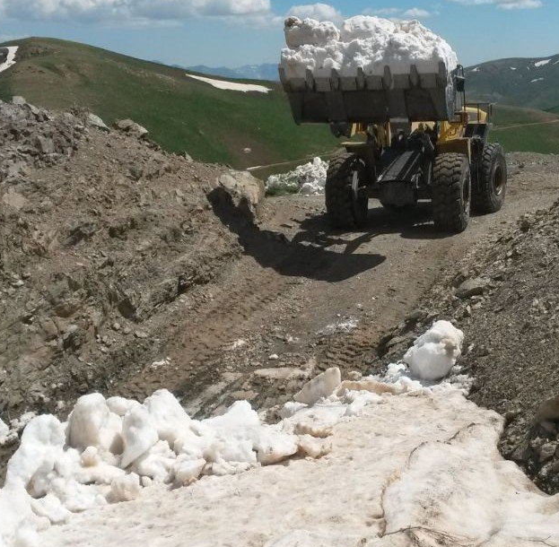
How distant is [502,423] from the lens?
764 centimetres

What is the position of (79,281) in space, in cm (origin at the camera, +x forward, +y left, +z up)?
(1157, 284, -11)

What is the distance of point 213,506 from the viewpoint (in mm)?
6268

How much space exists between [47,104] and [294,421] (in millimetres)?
41125

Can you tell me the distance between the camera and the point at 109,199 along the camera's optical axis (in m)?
13.3

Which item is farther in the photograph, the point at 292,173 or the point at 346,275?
the point at 292,173

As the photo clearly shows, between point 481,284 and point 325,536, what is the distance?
6.63 metres

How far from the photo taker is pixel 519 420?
296 inches

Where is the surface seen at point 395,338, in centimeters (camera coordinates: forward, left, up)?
(1110, -159, -89)

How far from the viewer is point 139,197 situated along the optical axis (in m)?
13.9

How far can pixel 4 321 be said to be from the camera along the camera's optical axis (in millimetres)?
10613

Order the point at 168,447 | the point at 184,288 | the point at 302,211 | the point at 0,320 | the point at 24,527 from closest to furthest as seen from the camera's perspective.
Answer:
1. the point at 24,527
2. the point at 168,447
3. the point at 0,320
4. the point at 184,288
5. the point at 302,211

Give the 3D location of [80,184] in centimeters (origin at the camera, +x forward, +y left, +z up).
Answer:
(1314, 322, 144)

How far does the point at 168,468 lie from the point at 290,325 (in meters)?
5.79

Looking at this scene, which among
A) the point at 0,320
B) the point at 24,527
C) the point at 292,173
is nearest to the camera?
the point at 24,527

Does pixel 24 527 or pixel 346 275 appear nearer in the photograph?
pixel 24 527

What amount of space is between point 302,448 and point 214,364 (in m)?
4.49

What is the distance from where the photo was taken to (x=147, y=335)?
12095mm

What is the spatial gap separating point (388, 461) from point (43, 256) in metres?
6.76

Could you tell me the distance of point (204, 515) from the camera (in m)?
6.14

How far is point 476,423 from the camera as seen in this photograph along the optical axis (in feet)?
25.0

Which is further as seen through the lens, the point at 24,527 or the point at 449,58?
the point at 449,58

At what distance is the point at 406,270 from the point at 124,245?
192 inches
